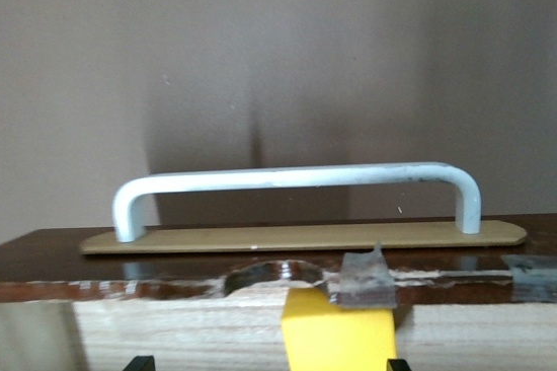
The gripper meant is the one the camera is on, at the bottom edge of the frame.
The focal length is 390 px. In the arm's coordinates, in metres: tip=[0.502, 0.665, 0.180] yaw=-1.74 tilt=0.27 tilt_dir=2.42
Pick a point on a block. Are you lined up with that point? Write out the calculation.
Block: at (337, 346)
Where the gripper would land: (283, 335)
Gap right in the picture ≈ 0.025 m
Gap up in the picture ≈ -0.005 m
Picture right, in the arm's axes = (cos(yaw), sin(yaw)) = (cos(-1.74), sin(-1.74)) = (-0.168, -0.986)
Picture up, in the arm's axes = (-sin(yaw), cos(yaw)) = (0.986, -0.168)
Move = gap right × picture right + gap up × picture up = 0.025 × (-0.168, -0.986) + (-0.005) × (0.986, -0.168) = (-0.009, -0.024) m
Target = tip + move = (0.502, 0.665) + (-0.009, -0.024) = (0.493, 0.641) m
Distance to move = √((-0.009)² + (-0.024)²) = 0.026 m
Lined up (within 0.02 m)? 0.026 ≥ 0.02, so no
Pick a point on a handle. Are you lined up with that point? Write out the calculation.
Handle: at (298, 176)
Where the gripper would land: (283, 335)
Gap right in the picture ≈ 0.006 m
Gap up in the picture ≈ 0.074 m
Picture right, in the arm's axes = (cos(yaw), sin(yaw)) = (cos(-1.74), sin(-1.74)) = (-0.168, -0.986)
Picture up, in the arm's axes = (-sin(yaw), cos(yaw)) = (0.986, -0.168)
Move = gap right × picture right + gap up × picture up = 0.006 × (-0.168, -0.986) + 0.074 × (0.986, -0.168) = (0.072, -0.018) m
Target = tip + move = (0.502, 0.665) + (0.072, -0.018) = (0.574, 0.647) m
Distance to move = √(0.072² + (-0.018)²) = 0.074 m
Lined up (within 0.02 m)? 0.074 ≥ 0.02, so no
